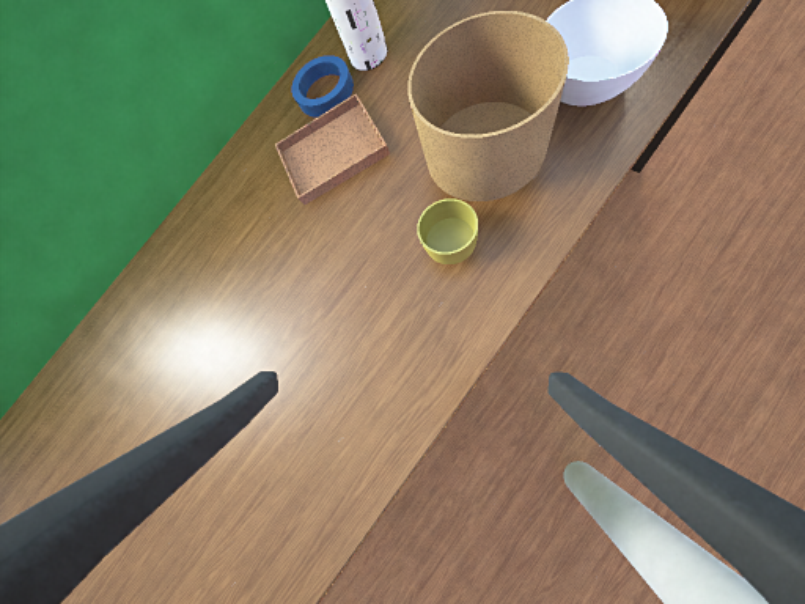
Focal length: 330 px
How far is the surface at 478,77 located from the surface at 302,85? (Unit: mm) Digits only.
311
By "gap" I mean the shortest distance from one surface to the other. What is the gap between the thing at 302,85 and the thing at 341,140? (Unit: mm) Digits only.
14
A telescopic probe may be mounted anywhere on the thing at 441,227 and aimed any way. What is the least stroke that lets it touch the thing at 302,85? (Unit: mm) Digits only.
279
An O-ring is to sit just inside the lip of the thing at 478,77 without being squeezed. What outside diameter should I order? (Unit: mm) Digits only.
159
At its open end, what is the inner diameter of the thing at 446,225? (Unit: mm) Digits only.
70
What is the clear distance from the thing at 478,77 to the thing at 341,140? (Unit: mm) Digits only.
58
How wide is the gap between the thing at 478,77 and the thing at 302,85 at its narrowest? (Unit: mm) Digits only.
175
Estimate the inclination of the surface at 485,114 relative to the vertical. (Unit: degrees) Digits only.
90
